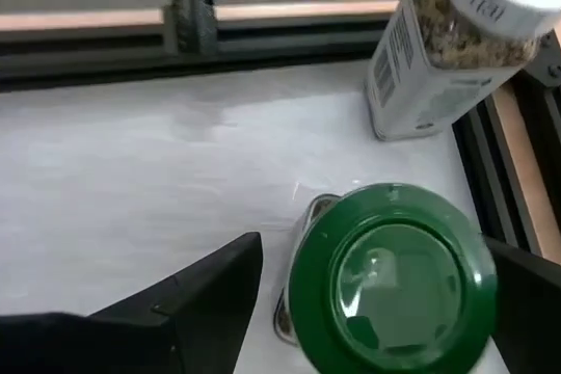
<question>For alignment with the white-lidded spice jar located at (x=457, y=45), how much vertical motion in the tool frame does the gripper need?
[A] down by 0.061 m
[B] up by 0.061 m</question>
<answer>B</answer>
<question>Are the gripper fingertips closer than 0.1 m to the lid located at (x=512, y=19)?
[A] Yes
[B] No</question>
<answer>A</answer>
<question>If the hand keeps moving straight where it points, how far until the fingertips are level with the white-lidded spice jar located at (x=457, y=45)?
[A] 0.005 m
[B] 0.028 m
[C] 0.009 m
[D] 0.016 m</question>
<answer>B</answer>
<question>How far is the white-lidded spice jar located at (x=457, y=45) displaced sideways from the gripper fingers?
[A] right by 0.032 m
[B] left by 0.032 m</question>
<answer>A</answer>
